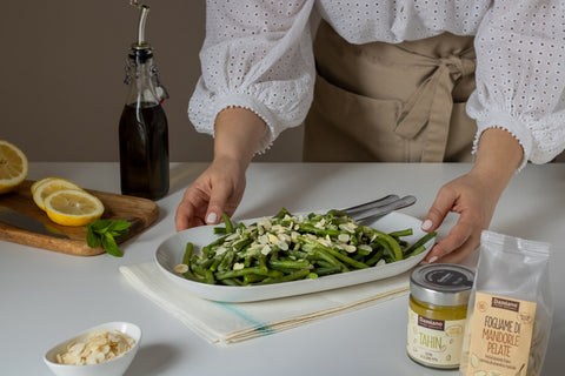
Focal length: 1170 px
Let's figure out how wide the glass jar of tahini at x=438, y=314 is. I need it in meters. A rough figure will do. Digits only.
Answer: 0.06
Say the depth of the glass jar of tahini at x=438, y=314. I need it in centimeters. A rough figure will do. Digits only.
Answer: 125
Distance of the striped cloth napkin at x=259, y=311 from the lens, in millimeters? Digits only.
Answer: 1394
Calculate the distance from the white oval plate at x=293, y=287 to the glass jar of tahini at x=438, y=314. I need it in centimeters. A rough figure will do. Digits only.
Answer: 21
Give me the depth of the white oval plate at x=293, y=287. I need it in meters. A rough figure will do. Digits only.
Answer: 1.39
